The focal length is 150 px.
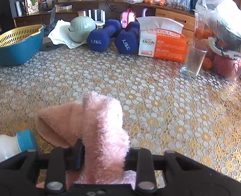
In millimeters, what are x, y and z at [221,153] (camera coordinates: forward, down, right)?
(203, 86, 167)

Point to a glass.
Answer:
(191, 62)

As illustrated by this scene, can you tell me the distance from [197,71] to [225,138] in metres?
0.173

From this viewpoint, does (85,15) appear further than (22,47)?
Yes

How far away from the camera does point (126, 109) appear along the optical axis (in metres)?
0.262

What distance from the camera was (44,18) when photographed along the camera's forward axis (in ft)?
5.495

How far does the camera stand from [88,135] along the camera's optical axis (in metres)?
0.100

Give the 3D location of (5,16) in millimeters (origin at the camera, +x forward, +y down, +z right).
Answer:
(1724, -1359, -1775)

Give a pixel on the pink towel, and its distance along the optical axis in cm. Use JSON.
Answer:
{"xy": [102, 129], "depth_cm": 9.9}

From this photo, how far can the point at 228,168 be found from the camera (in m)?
0.181

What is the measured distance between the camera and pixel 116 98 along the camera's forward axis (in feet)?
0.922

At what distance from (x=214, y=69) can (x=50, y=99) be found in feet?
1.395

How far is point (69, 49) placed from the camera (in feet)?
1.416

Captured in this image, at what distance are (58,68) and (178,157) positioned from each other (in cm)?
34.0

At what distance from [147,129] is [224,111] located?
18.6 cm

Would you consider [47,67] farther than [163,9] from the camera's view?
No

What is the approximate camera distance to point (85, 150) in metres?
0.097

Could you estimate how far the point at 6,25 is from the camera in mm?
1850

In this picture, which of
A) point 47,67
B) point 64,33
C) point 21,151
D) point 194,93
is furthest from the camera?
point 64,33

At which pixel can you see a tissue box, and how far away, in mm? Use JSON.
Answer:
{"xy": [163, 45], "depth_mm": 377}
